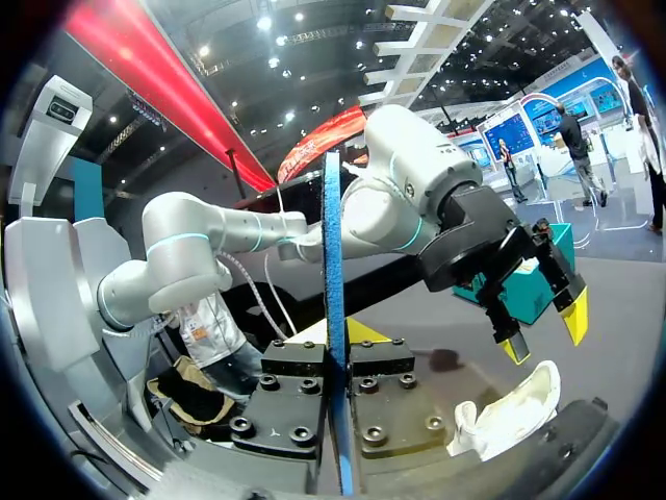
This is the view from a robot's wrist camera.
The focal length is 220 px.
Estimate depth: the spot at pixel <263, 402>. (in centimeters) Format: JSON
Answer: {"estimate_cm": 5.8}
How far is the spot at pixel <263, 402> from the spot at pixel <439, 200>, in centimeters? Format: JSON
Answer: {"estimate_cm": 22.7}
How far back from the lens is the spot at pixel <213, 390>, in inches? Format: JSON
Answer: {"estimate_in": 52.8}
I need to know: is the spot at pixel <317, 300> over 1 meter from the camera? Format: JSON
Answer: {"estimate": true}
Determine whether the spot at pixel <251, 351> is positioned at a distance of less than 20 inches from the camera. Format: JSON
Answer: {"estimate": false}
